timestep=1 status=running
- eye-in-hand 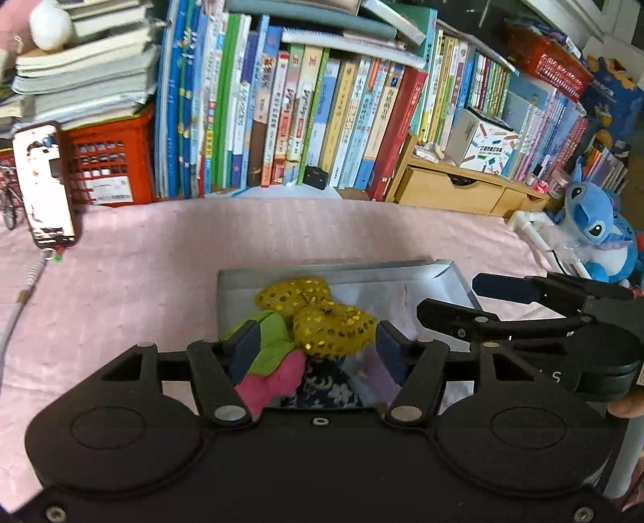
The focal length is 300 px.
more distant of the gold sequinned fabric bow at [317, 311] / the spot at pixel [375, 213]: the spot at pixel [375, 213]
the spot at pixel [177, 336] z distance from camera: 262 mm
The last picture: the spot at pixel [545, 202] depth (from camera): 569 mm
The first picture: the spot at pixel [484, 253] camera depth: 470 mm
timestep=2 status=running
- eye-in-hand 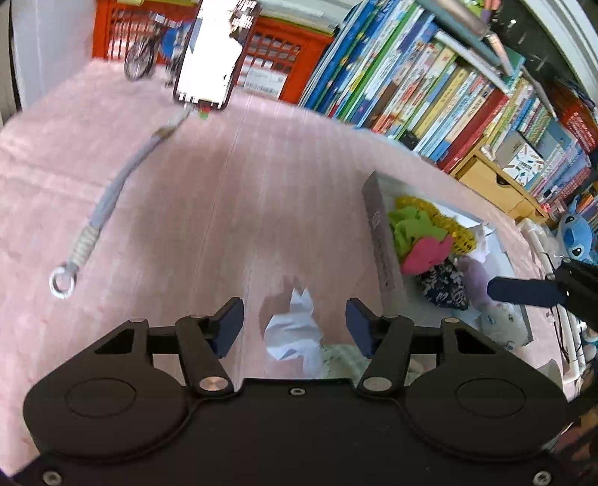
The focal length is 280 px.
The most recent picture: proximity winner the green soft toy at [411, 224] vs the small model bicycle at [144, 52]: the green soft toy
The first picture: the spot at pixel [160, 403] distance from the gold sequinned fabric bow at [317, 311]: 196 mm
